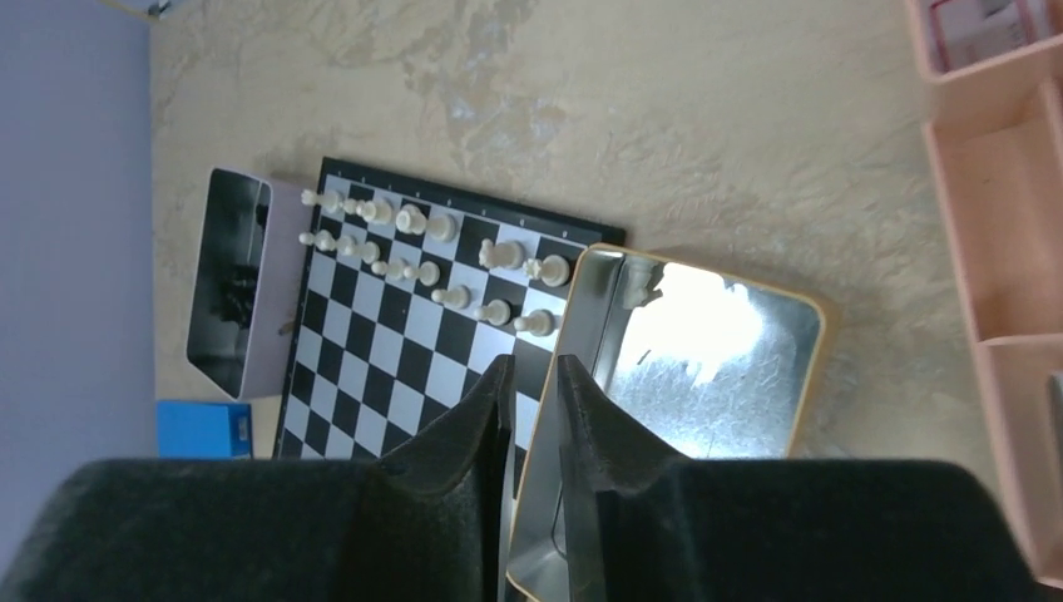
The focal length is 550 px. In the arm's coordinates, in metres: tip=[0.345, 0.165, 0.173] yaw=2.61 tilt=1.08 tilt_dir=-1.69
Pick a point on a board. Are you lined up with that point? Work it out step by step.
Board: pixel (392, 354)
Going straight down, the gripper lands at: (724, 350)
Offset right in the picture ~ -0.233 m
Offset up in the picture ~ -0.006 m
Picture right, in the arm's axes = (cos(yaw), sin(yaw)) = (cos(2.61), sin(2.61)) = (-0.862, 0.507)
Picture up, in the arm's axes = (-sin(yaw), cos(yaw)) = (-0.507, -0.862)
Move = offset right * picture right + offset up * picture up = -0.233 * (-0.862, 0.507) + (-0.006) * (-0.507, -0.862) = (0.204, -0.113) m
New position = tip + move = (0.345, 0.165) + (0.204, -0.113) = (0.549, 0.052) m
Length of the move = sqrt(0.204**2 + (-0.113)**2) = 0.233 m
Lined up (within 0.02 m)? 0.233 >= 0.02, so no
